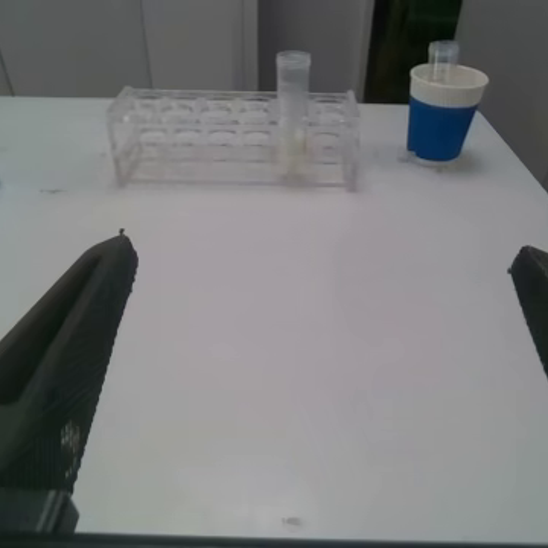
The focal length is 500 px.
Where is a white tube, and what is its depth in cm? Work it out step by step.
Location: (293, 113)
Endpoints: (293, 50), (293, 175)
Span in the image = 175 - 50 = 125 px
Actual span ≈ 11.5 cm
Depth = focal length × actual span / span in the image = 500 × 11.5 / 125 = 46.0 cm
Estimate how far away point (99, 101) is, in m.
0.677
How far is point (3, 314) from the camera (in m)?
0.351
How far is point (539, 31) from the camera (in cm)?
138.9
